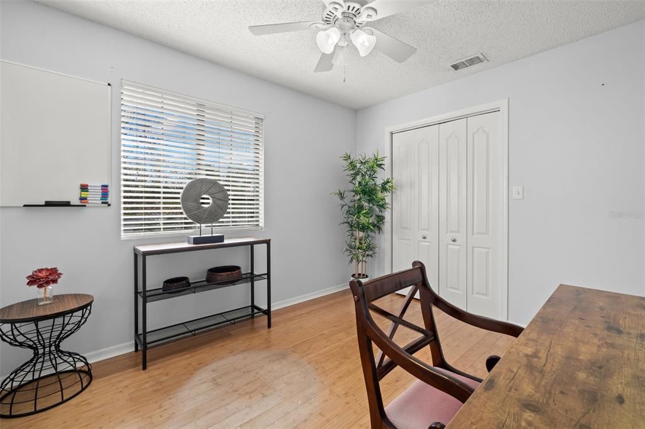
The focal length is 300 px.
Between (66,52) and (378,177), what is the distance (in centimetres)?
334

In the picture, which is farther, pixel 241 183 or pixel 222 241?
pixel 241 183

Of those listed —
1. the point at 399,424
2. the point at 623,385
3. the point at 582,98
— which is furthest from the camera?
the point at 582,98

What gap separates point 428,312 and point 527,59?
2.83m

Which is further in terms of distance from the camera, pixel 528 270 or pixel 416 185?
pixel 416 185

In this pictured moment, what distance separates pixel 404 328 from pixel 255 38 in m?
2.98

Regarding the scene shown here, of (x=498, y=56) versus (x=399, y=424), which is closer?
(x=399, y=424)

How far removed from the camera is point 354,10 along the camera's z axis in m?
1.88

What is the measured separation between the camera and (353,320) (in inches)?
124

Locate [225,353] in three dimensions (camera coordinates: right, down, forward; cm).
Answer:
(-79, 112, 241)

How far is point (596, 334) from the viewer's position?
1.00 m

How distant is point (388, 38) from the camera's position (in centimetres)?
198

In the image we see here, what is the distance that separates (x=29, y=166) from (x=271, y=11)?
6.47ft

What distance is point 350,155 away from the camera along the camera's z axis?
4230 millimetres

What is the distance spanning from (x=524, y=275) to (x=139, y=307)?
3507mm

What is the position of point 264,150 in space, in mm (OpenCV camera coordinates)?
(-648, -718, 3316)

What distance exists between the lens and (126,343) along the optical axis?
243 cm

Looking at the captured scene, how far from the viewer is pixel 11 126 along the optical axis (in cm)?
193

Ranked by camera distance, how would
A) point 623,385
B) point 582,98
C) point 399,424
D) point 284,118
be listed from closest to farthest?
point 623,385 < point 399,424 < point 582,98 < point 284,118

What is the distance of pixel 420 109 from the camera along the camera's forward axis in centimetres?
366

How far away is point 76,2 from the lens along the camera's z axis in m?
2.05

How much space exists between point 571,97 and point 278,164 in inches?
112

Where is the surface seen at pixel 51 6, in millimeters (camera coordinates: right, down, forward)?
(-1898, -1457, 2088)
